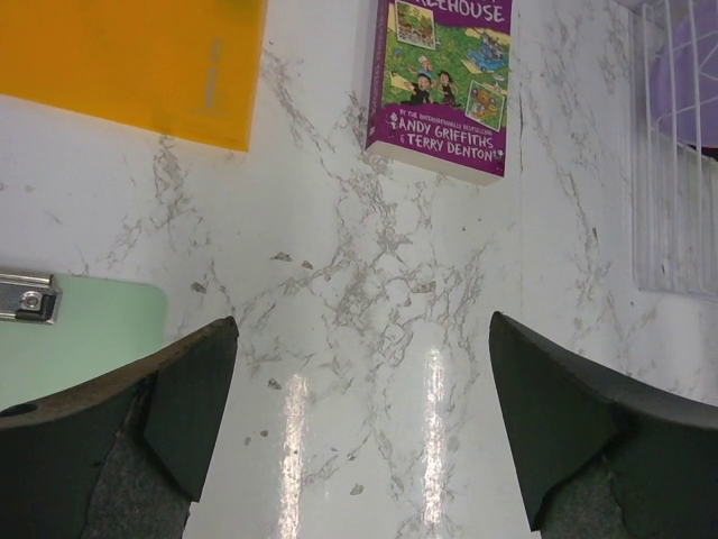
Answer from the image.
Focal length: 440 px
range to the spot at pixel (27, 121): 10.4 inches
the spot at pixel (457, 418) minus the spot at pixel (546, 355) depth: 10.8 inches
camera-to-spot at pixel (107, 255) distance: 10.8 inches
est. distance the spot at pixel (546, 355) to the spot at pixel (625, 151): 21.2 inches
the spot at pixel (361, 464) ↔ the spot at pixel (682, 334) distance: 17.8 inches
the spot at pixel (361, 464) depth from viewpoint: 13.1 inches
depth at the spot at pixel (682, 334): 21.3 inches
3D dist the spot at pixel (107, 255) to the spot at pixel (27, 121): 3.6 inches
